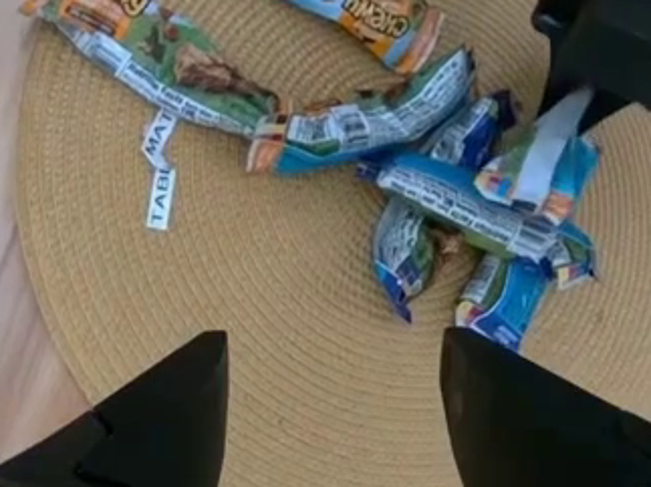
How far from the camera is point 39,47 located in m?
0.284

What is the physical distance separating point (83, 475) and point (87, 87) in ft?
0.856

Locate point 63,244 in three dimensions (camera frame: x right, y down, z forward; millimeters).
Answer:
(-113, 0, 273)

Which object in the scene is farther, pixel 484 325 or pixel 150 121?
pixel 484 325

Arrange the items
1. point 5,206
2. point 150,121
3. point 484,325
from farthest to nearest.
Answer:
point 484,325 → point 150,121 → point 5,206

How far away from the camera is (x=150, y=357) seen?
277 millimetres

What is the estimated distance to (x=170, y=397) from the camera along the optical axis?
0.077 metres

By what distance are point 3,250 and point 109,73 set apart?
0.304 feet

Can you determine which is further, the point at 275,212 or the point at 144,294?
the point at 275,212

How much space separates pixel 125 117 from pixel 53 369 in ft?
0.378

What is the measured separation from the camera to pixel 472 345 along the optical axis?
99 mm

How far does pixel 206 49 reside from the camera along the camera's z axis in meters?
0.293

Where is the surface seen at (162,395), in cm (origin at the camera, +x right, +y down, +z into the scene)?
(-2.0, 1.9, 7.8)

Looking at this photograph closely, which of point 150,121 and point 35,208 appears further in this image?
point 150,121

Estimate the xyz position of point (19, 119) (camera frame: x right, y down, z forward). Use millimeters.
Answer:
(-134, -54, 276)

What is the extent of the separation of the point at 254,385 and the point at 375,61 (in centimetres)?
17.6

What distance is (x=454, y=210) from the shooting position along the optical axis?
0.308m

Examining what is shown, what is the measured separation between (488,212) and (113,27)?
18.9 cm

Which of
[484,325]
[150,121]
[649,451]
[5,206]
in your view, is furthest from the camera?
[484,325]

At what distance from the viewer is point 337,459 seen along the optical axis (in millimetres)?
298

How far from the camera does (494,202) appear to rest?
0.313 metres

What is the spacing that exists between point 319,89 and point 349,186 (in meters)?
0.052

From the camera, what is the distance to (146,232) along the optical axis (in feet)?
0.936
